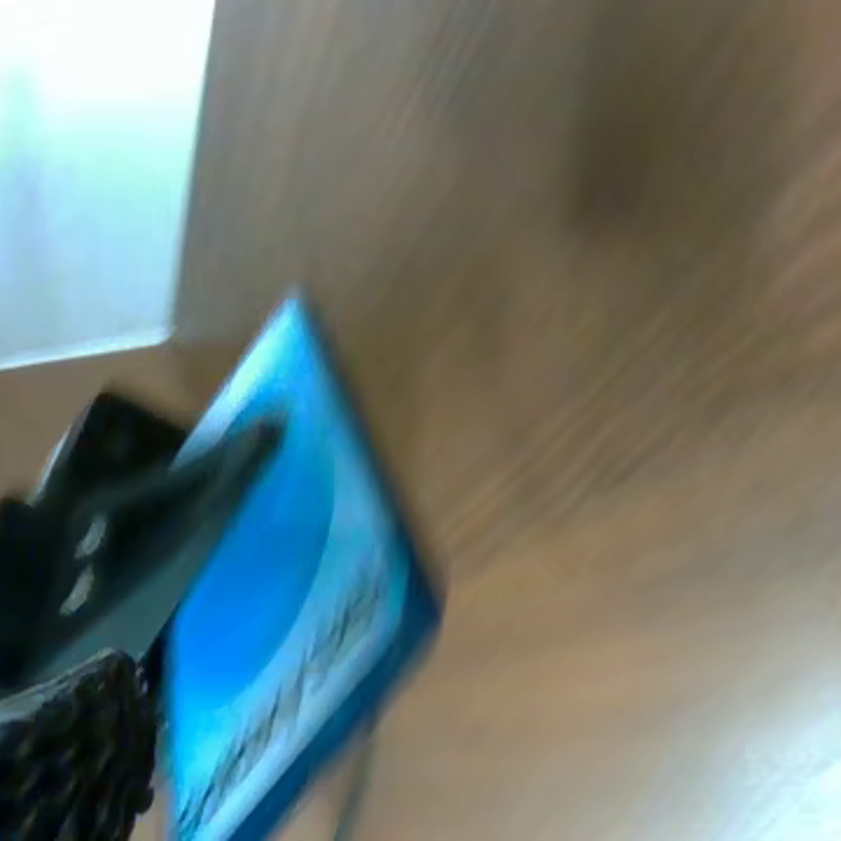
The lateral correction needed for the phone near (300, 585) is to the left.
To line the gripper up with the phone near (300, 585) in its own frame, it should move 0.044 m left and 0.024 m down.
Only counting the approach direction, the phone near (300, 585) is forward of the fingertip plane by 0.054 m.
